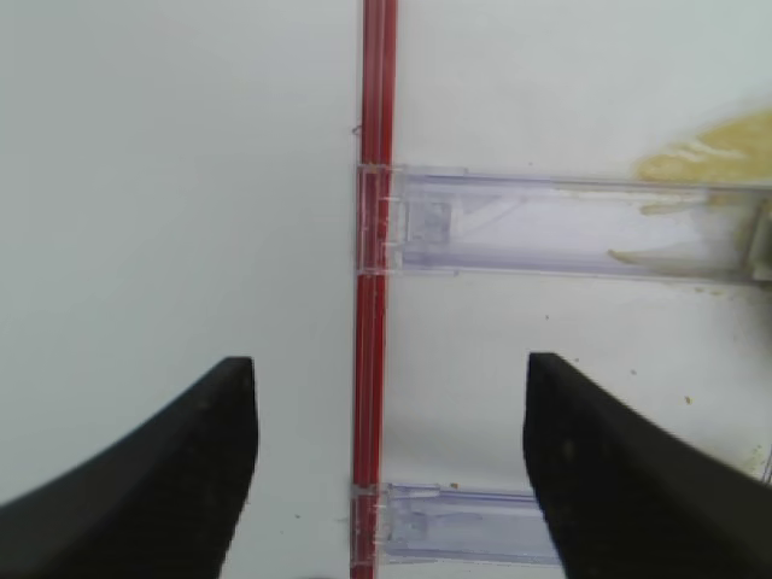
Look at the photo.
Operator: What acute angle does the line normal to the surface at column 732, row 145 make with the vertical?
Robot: About 0 deg.
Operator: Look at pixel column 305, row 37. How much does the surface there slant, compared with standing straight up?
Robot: About 90 deg.
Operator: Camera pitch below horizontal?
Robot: About 66 deg.
